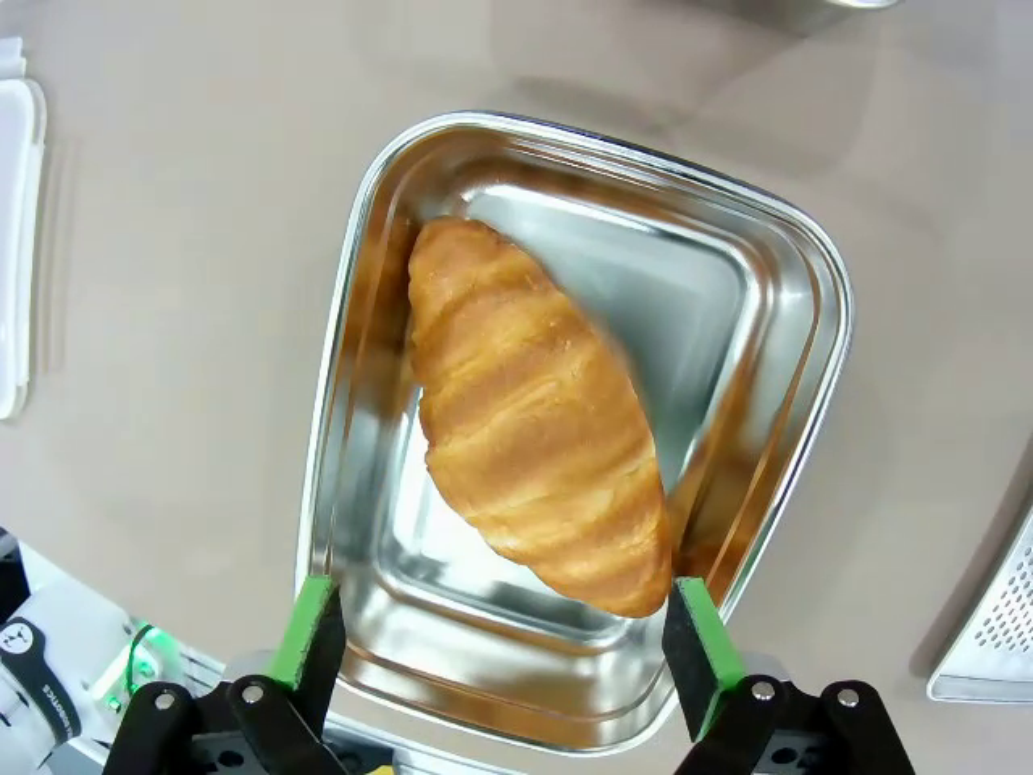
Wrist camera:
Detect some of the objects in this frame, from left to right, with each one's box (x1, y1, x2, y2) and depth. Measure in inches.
silver metal tray: [297, 113, 852, 752]; 6.9 in
croissant bread: [408, 218, 671, 617]; 6.3 in

